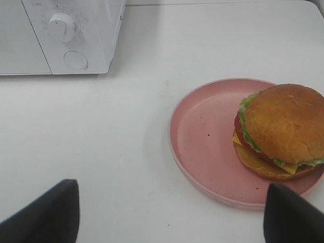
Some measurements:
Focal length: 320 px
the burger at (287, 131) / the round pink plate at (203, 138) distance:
123 millimetres.
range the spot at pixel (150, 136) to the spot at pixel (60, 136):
122 millimetres.
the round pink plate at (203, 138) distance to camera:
421 millimetres.
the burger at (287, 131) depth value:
323 millimetres.
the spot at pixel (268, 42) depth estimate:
559 millimetres.
